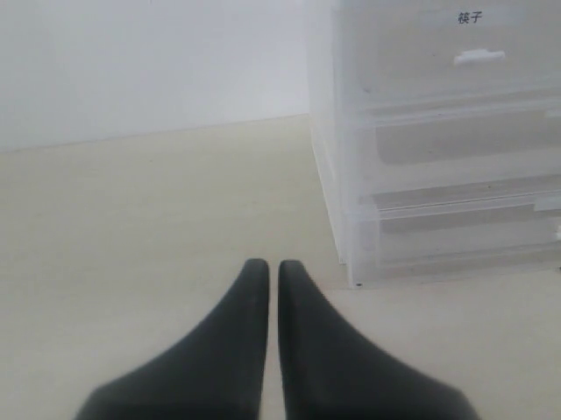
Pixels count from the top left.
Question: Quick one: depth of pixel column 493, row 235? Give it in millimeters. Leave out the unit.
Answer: 368

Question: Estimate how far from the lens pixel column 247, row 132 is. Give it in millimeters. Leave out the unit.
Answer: 661

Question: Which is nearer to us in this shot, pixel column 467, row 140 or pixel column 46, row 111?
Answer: pixel column 467, row 140

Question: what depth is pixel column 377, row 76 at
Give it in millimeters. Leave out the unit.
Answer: 285

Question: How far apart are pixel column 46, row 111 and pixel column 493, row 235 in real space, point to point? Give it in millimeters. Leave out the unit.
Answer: 618

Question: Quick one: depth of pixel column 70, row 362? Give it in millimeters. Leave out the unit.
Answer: 343

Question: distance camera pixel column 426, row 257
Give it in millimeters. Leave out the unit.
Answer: 374

